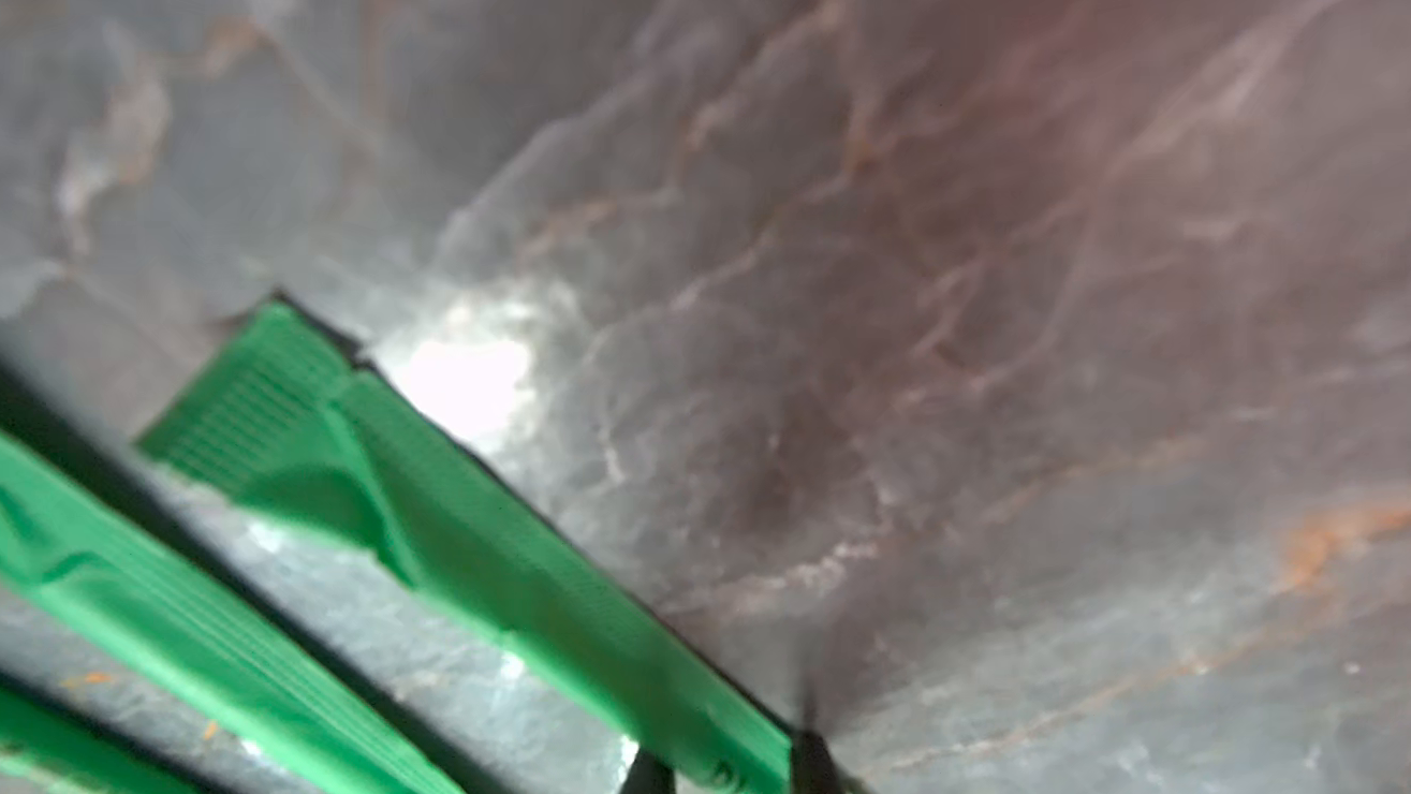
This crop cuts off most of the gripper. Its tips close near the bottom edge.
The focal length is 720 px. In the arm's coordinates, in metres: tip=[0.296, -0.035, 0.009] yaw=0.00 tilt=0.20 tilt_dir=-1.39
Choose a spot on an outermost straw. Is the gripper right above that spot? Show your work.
Outermost straw: pixel (506, 565)
Going straight down, the gripper lands at: (745, 779)
Gap right in the picture ≈ -0.023 m
Gap up in the picture ≈ 0.042 m
Picture right, in the arm's axes = (cos(yaw), sin(yaw)) = (cos(0.00), sin(0.00)) = (1.000, 0.000)
Picture up, in the arm's axes = (-sin(yaw), cos(yaw)) = (0.000, 1.000)
Move = gap right × picture right + gap up × picture up = -0.023 × (1.000, 0.000) + 0.042 × (0.000, 1.000) = (-0.023, 0.042) m
Goal = tip + move = (0.296, -0.035) + (-0.023, 0.042) = (0.273, 0.007) m
Length of the move = √((-0.023)² + 0.042²) = 0.048 m
Lined up (within 0.02 m)? 0.048 ≥ 0.02, so no
